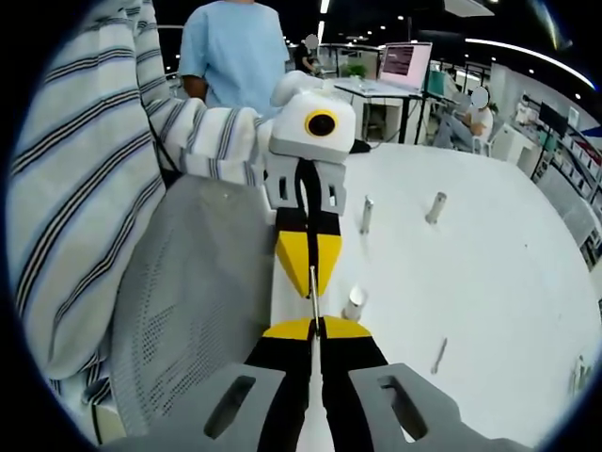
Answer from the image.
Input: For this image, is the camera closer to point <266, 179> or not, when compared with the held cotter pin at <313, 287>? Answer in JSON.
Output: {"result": false}
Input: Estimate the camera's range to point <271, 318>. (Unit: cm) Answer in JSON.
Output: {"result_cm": 24.0}
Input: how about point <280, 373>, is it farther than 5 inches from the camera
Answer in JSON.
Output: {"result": false}
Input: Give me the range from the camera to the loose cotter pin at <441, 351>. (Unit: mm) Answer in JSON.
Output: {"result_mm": 182}
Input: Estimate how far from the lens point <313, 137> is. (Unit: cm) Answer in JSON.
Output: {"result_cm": 16.0}
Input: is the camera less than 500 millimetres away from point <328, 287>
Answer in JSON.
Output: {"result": true}
